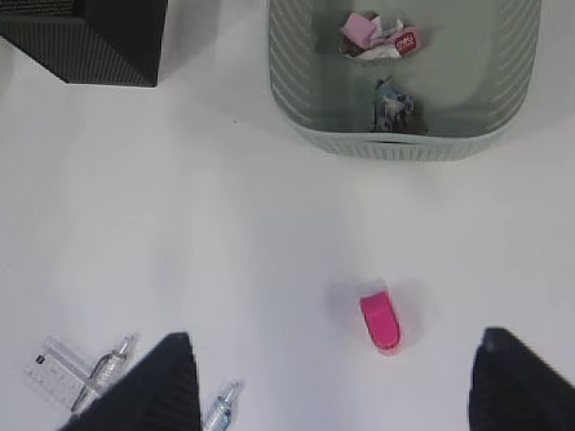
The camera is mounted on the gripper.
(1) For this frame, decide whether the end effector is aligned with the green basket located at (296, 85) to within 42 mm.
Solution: Yes
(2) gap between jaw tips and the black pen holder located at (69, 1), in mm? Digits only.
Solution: 442
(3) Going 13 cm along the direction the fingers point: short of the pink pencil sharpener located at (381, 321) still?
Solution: Yes
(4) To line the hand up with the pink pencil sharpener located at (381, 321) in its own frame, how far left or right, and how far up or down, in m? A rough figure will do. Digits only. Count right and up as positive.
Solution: [0.04, -0.15]
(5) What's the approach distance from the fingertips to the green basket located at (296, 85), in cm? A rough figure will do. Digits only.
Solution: 33
